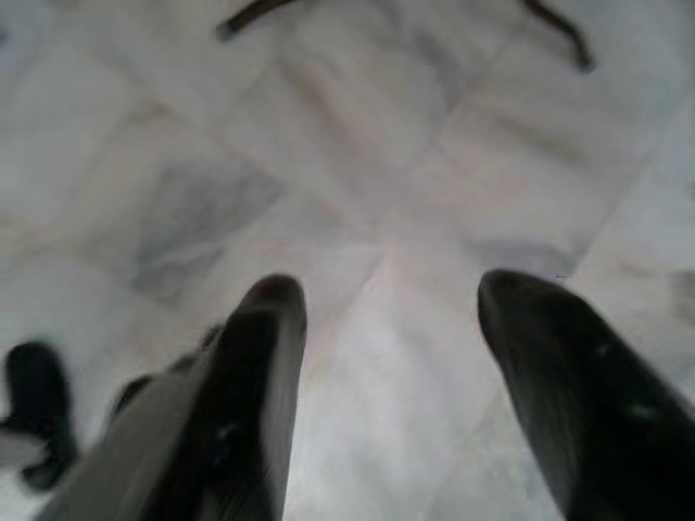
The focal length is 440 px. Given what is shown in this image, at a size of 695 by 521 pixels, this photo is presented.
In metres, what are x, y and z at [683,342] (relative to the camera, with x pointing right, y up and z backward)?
(0.613, -0.155, -0.792)

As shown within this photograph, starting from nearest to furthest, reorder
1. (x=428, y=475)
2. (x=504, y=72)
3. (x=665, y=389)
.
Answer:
(x=665, y=389) → (x=428, y=475) → (x=504, y=72)

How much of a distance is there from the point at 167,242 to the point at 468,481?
1.871 ft

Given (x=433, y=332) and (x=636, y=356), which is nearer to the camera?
(x=636, y=356)

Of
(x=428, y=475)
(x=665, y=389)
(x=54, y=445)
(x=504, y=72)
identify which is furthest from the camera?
(x=504, y=72)

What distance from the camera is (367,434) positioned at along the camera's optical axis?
0.643 m

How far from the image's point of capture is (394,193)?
706 mm

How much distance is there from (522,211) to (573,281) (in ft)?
0.507

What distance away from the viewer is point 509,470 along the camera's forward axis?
26.31 inches

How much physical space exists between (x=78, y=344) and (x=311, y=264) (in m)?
0.338

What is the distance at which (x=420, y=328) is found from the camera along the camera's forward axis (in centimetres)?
67.6

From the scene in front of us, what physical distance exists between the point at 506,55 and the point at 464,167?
24.8cm

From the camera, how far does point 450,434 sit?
66.2cm

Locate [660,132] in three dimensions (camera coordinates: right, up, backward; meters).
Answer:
(0.603, 0.239, -0.834)

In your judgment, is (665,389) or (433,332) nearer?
(665,389)

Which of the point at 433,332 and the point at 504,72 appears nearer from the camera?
the point at 433,332

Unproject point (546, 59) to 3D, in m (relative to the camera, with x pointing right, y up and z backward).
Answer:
(0.380, 0.378, -0.826)

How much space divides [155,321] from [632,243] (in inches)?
32.71

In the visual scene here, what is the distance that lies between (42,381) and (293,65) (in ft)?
1.940

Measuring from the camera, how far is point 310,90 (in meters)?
0.713

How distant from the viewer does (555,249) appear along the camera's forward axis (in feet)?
2.570

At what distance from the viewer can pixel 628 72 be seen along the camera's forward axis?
0.837m

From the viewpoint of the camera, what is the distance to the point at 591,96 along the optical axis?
32.59 inches
